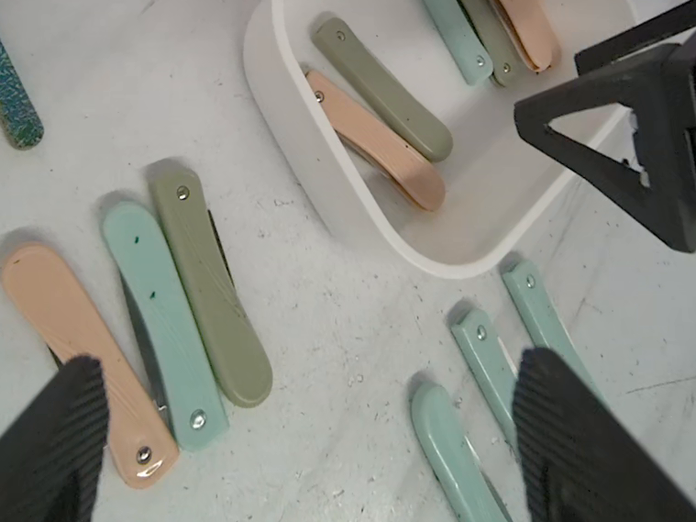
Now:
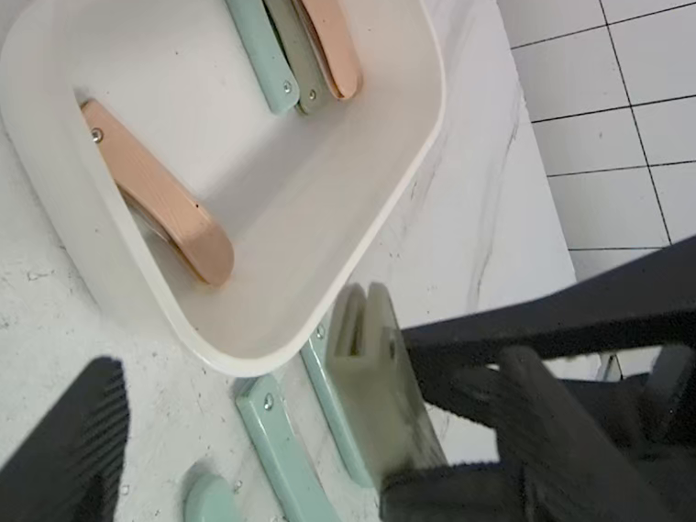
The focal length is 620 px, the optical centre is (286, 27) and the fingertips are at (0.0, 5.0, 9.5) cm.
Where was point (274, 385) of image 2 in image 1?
[485, 320]
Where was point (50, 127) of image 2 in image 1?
[282, 91]
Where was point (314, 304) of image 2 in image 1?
[512, 227]
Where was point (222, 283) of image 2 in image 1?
[437, 210]
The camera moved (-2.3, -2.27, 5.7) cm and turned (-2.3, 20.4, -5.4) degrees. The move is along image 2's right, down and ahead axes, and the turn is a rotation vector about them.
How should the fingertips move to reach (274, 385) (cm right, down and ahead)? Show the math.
Match in image 1: (485, 320)
Lens distortion: small
With the camera's turn undone = (485, 320) rotated by (2.3, -20.4, 5.4) degrees = (231, 285)
Disparity in y = 285 - 385 = -100 px
Pixels from centre = 285 - 27 = 258 px
Depth = (focal length * move down - pixels from centre * move ahead) / disparity = (620 * (-2.27) - 258 * 5.7) / (-100) = (-1407.4 - 1470.6) / (-100) = -2878 / (-100) = 28.8 cm
Right of the camera: about -0.6 cm
Down from the camera: about 15.6 cm
From the fingertips = (right, down, depth) - fingertips = (-0.6, 15.6, 28.8) - (0.0, 5.0, 9.5) = (-0.6, 10.6, 19.3) cm
Is that point where the fingertips would close? no
